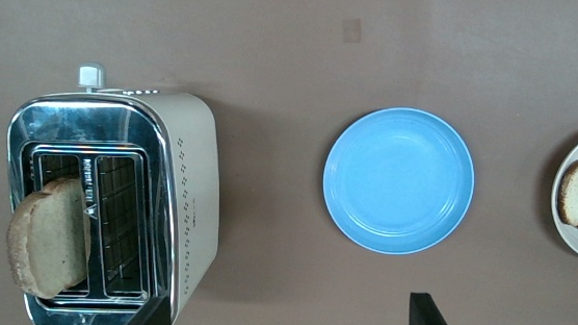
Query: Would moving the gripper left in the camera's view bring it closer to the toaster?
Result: yes
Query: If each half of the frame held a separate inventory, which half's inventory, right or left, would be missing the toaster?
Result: right
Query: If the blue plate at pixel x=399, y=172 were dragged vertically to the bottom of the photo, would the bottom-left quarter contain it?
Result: no
